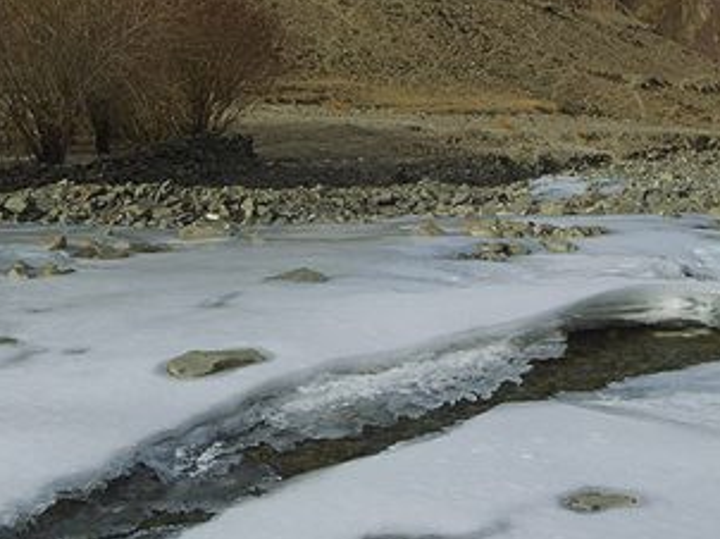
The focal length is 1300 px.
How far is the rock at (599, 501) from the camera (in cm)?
508.2
